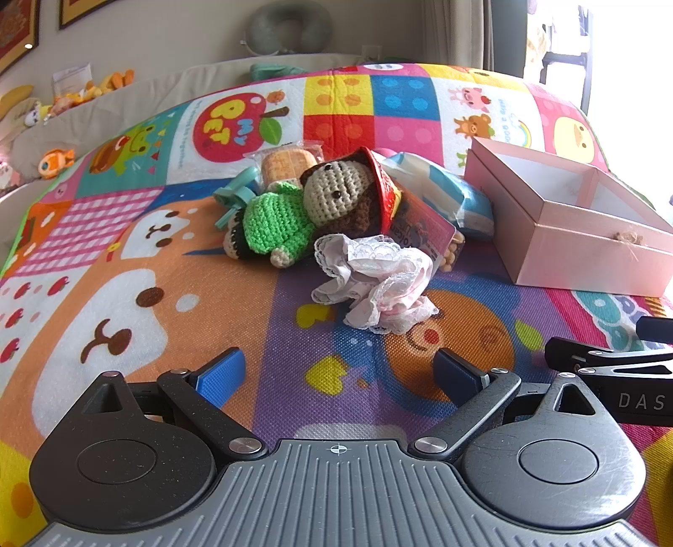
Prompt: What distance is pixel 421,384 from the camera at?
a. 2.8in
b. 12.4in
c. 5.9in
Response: c

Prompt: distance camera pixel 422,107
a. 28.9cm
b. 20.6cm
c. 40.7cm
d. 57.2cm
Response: c

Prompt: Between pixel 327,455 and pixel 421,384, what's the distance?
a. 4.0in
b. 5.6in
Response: a

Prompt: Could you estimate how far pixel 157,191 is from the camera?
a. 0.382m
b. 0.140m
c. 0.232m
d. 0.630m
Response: a

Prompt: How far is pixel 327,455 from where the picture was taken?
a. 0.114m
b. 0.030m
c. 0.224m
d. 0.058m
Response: d

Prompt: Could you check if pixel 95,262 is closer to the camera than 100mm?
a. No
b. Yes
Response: a

